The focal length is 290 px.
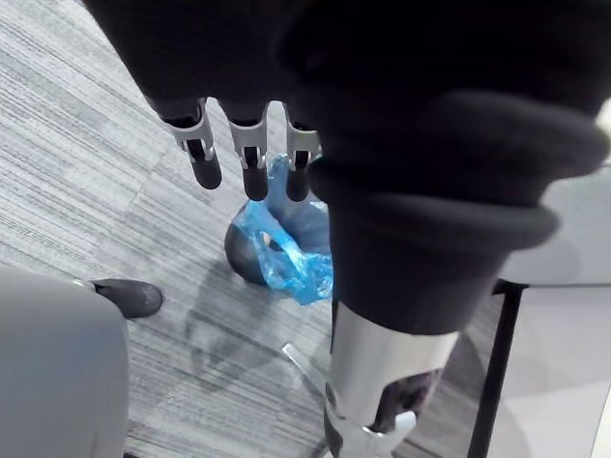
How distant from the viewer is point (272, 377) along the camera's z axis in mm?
609

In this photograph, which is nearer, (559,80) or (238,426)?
(559,80)

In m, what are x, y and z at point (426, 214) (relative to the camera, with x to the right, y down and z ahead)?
(0.020, -0.002, 0.047)

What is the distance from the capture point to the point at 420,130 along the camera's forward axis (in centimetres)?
4.6

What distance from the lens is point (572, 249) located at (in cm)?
59.9

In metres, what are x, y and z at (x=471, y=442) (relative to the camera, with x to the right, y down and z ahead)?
(0.468, 0.601, 0.792)

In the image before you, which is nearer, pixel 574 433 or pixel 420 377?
pixel 420 377

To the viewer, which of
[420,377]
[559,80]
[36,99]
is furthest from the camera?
[36,99]

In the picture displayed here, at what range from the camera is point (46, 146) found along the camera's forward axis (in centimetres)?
50.7

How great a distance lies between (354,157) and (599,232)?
2.279 ft

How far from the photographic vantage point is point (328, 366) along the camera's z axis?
66.2 centimetres

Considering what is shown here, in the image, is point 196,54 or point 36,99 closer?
point 196,54

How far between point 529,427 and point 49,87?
134.1 cm

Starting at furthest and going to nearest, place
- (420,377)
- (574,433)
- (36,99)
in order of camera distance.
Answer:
1. (574,433)
2. (36,99)
3. (420,377)

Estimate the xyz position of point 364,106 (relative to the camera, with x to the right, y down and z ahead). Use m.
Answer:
(0.010, -0.020, 0.049)

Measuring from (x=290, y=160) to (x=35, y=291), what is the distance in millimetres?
170

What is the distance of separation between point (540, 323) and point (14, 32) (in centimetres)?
143.5

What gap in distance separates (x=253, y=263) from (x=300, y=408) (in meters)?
0.333

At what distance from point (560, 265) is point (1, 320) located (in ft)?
3.106

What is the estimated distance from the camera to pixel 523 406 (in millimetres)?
800

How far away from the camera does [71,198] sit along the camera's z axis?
20.16 inches

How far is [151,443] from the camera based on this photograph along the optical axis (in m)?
0.510

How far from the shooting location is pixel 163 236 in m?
0.560
